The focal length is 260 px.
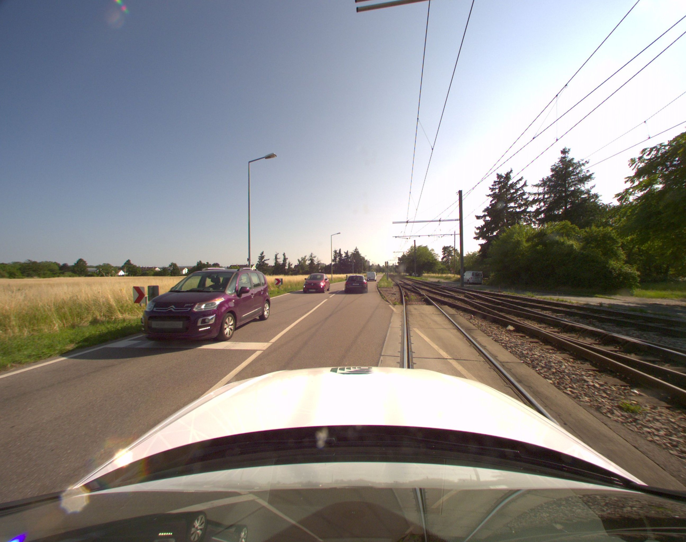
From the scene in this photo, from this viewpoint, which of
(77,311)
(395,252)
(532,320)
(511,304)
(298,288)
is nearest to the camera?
(77,311)

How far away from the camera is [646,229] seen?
13.5 m

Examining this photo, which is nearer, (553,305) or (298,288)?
(553,305)

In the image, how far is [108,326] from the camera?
630 cm

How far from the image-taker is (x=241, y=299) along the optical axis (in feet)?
21.4

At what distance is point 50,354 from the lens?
468cm

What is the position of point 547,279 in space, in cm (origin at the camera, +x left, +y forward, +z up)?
(-1895, 2437, -96)

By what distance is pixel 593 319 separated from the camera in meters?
8.89

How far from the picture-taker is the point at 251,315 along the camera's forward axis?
23.1ft

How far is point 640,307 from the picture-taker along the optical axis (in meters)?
12.5

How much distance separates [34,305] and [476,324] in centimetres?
1182

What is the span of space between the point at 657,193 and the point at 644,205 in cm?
92

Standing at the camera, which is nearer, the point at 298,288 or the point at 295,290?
the point at 295,290

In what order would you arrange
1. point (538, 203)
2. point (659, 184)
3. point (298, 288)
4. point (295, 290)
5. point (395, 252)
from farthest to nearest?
point (395, 252), point (538, 203), point (298, 288), point (295, 290), point (659, 184)

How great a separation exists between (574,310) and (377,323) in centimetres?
939

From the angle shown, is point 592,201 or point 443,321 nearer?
point 443,321

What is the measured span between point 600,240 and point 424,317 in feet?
77.1

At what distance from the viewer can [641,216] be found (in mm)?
13764

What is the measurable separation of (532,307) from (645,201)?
9164 mm

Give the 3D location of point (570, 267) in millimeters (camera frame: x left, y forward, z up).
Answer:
(-18445, 21276, 152)

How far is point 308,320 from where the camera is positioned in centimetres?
812

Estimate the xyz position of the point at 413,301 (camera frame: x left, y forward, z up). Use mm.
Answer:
(-4040, 15940, -1941)

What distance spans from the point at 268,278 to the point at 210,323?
3.29 m
